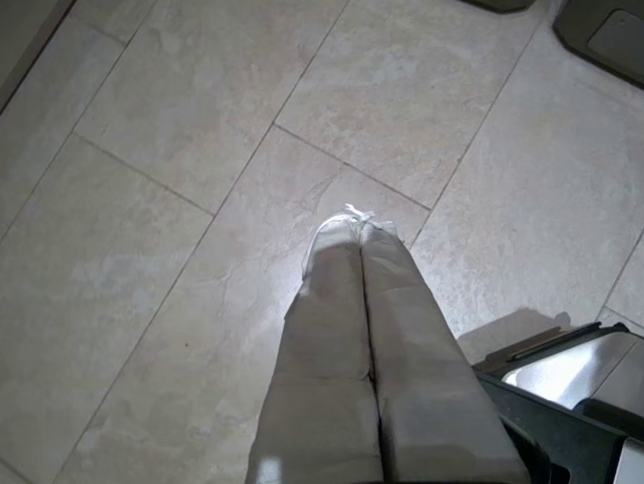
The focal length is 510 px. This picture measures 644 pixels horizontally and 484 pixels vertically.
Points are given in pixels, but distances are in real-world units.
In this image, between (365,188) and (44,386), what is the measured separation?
2.256 feet

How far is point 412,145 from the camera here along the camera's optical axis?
940 mm

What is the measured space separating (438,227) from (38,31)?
858 millimetres

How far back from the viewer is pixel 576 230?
0.897 m

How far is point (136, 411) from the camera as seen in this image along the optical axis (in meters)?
0.887

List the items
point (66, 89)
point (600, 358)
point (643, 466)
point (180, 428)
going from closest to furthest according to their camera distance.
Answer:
point (643, 466)
point (600, 358)
point (180, 428)
point (66, 89)

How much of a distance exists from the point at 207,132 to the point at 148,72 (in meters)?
0.176

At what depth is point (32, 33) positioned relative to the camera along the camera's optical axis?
0.991 m

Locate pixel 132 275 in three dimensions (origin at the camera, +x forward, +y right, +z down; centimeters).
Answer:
(93.2, -35.1, 6.2)

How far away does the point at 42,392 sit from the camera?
0.903 meters

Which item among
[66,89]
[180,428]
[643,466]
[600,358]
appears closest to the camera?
[643,466]

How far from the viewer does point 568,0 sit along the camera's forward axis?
2.928 ft

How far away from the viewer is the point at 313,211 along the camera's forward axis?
3.058 feet

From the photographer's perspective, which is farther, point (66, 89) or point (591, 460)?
point (66, 89)

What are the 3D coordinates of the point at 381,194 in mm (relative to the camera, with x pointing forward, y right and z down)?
(929, 106, -85)

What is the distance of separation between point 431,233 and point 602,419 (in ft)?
1.340

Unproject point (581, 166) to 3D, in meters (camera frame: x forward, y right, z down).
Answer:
(0.915, 0.459, -0.134)

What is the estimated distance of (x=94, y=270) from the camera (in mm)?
938

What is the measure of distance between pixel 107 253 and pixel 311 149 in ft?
1.396

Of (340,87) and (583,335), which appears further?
(340,87)

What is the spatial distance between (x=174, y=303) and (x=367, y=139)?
18.23 inches

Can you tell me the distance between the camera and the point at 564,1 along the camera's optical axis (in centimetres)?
92.0
